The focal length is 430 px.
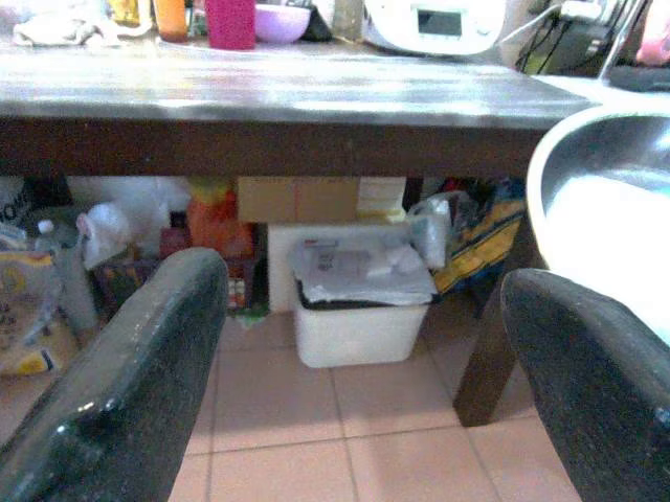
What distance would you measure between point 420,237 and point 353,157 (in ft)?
2.006

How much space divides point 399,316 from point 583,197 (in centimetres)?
80.4

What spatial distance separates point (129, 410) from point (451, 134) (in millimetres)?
546

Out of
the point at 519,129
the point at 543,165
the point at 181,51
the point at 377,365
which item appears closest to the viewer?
the point at 543,165

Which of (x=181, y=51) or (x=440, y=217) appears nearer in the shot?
(x=181, y=51)

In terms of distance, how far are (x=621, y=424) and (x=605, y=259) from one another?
0.456ft

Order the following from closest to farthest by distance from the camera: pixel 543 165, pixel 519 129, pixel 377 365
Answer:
pixel 543 165
pixel 519 129
pixel 377 365

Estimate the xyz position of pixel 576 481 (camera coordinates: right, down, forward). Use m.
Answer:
(0.042, 0.041, 0.075)

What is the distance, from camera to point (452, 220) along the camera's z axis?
44.62 inches

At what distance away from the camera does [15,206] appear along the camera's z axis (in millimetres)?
1015

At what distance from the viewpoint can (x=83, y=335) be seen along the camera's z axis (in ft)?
3.589

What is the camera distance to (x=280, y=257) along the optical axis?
3.624 feet

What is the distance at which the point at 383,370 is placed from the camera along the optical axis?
107.3cm

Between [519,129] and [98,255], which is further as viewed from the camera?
[98,255]

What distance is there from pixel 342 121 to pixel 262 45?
0.451m

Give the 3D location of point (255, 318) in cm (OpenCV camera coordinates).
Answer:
(-22.9, 19.0, 118.3)

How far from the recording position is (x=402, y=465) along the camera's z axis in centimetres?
88.0

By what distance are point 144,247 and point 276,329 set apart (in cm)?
41.6

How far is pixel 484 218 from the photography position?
3.366 ft

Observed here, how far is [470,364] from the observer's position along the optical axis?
0.913 metres

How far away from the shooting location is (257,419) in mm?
937

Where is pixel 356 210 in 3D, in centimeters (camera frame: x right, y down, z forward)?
(4.9, -10.5, 111.5)

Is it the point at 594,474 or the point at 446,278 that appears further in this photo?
the point at 446,278
